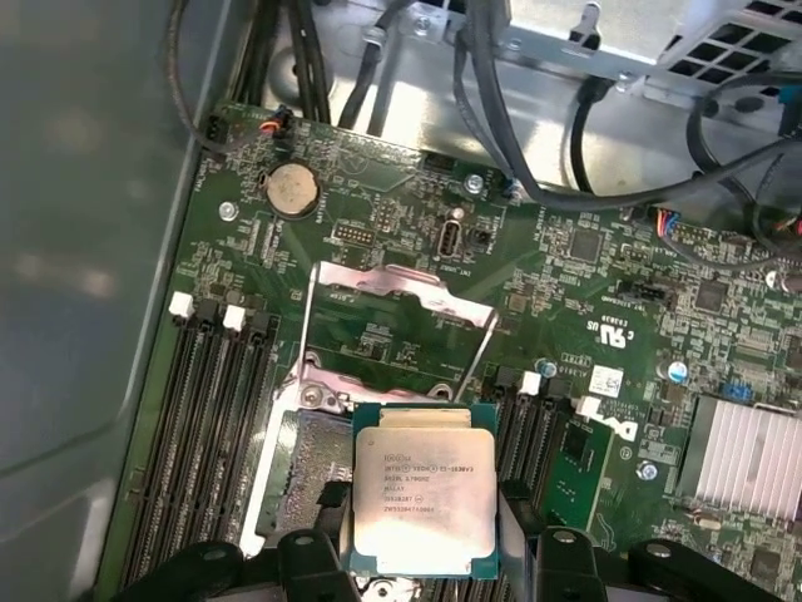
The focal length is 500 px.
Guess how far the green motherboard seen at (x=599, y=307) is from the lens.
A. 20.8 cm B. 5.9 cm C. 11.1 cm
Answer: A.
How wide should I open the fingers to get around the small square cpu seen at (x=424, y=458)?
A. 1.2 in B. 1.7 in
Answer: B.
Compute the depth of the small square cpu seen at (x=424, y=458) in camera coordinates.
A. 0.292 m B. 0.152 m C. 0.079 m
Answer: B.
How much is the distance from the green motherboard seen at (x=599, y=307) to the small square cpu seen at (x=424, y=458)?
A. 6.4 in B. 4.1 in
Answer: B.
